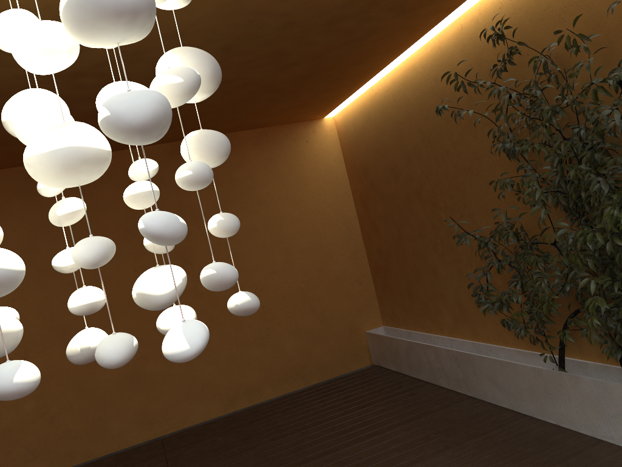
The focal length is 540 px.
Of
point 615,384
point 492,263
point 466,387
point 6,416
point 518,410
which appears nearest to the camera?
point 615,384

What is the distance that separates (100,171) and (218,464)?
3.97m

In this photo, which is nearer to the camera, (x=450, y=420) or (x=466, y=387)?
(x=450, y=420)

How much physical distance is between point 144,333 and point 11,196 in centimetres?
188

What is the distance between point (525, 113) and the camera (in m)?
3.34

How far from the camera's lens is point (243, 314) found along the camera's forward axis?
1.27 metres

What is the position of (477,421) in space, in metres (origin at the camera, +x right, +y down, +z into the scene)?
(1.25, 1.41, 4.05)

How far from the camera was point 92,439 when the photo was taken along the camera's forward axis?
5.37 metres

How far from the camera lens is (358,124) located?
19.6 feet

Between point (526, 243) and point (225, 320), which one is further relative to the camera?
point (225, 320)

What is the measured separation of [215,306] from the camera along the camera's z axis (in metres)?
5.87

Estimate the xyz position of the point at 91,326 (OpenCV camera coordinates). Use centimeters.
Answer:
(-222, 94, 545)

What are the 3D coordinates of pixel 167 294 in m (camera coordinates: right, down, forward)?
(-0.30, 0.13, 1.14)

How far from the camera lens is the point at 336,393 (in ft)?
18.3

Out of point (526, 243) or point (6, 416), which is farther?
point (6, 416)

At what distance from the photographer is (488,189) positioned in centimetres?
419

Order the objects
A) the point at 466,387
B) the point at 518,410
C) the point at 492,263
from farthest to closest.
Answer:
the point at 466,387 > the point at 518,410 > the point at 492,263

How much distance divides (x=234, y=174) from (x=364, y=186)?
1482mm

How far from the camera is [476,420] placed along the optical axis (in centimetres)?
406

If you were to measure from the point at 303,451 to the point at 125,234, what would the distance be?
2.89m

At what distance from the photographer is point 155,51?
3371 mm

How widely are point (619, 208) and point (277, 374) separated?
4118mm

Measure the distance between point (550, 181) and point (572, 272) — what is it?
844 mm
